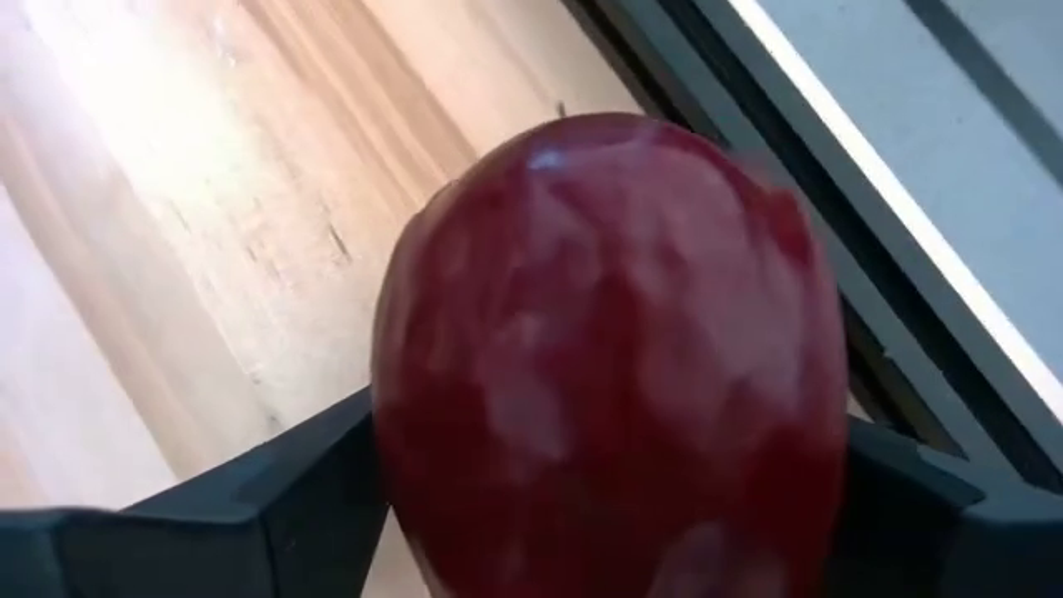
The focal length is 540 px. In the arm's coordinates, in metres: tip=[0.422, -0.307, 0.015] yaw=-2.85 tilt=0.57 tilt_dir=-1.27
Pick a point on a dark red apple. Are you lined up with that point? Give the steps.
Dark red apple: pixel (607, 359)
Where the gripper would land: (581, 392)
Error right in the picture ≈ -0.003 m
Error up in the picture ≈ 0.002 m
Picture right, in the arm's axes = (cos(yaw), sin(yaw)) = (cos(-2.85), sin(-2.85)) = (-0.958, -0.287)
Picture up, in the arm's axes = (-sin(yaw), cos(yaw)) = (0.287, -0.958)
Move = error right * picture right + error up * picture up = -0.003 * (-0.958, -0.287) + 0.002 * (0.287, -0.958) = (0.003, -0.001) m
Goal = tip + move = (0.422, -0.307) + (0.003, -0.001) = (0.425, -0.308) m
Distance to move = sqrt(0.003^2 + (-0.001)^2) = 0.003 m
Lined up (within 0.02 m)? 0.003 < 0.02, so yes
